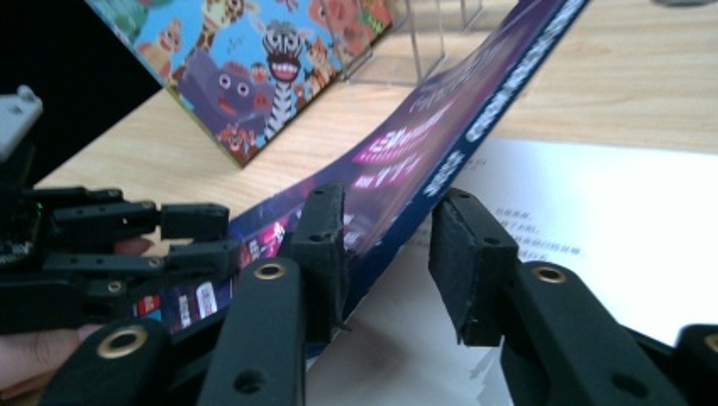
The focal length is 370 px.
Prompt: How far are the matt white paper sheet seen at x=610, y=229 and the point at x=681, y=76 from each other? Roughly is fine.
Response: 7 inches

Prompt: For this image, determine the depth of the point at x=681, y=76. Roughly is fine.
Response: 9 inches

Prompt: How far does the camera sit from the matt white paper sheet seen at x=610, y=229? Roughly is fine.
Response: 5 inches

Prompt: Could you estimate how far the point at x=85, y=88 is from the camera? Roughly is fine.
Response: 32 inches

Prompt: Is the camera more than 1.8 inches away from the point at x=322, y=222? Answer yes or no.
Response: yes

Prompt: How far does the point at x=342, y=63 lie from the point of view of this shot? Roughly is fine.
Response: 13 inches

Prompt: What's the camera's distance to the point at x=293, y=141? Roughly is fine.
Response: 12 inches

